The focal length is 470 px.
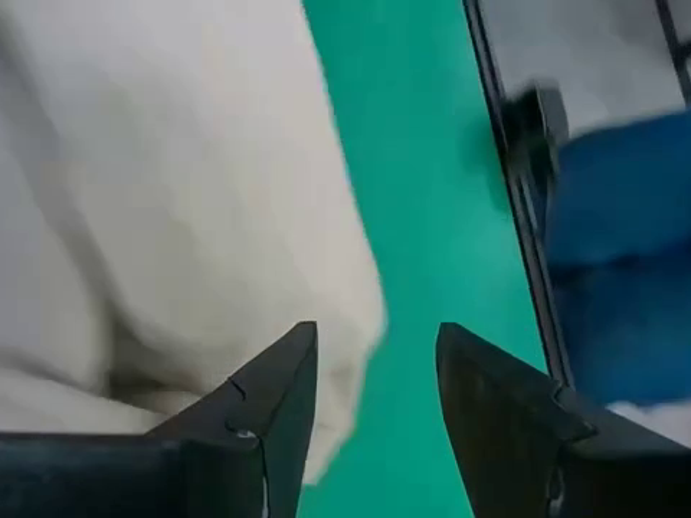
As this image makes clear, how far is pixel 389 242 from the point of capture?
1.196ft

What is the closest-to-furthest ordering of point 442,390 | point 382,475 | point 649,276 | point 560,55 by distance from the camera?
point 442,390 < point 382,475 < point 649,276 < point 560,55

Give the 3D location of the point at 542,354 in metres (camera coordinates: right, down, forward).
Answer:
(0.163, 0.080, 0.395)

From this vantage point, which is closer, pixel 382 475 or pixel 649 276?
pixel 382 475

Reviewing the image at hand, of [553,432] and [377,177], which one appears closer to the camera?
[553,432]

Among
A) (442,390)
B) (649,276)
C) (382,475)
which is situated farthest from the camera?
(649,276)

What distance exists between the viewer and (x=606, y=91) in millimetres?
1832

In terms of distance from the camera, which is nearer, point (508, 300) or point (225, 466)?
point (225, 466)

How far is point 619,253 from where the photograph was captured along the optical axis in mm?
749

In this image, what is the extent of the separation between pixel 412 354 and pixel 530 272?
13.7 cm

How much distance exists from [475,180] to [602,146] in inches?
17.03

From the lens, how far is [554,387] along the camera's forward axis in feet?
0.240

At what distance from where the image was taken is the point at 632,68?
1904mm

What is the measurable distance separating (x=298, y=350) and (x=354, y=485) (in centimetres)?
27.1

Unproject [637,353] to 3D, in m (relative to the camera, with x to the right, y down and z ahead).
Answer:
(0.440, 0.143, 0.723)

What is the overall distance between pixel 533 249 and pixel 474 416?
0.366 m

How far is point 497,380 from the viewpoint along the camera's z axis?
0.247 ft

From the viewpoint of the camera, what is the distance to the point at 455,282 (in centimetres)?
37.9

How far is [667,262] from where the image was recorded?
755mm

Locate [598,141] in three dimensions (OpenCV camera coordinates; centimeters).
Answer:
(38.4, -17.9, 72.9)

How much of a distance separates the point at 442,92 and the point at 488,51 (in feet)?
0.250

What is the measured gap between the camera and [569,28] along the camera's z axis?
1.835 m

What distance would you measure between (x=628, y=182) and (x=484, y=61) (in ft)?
1.310
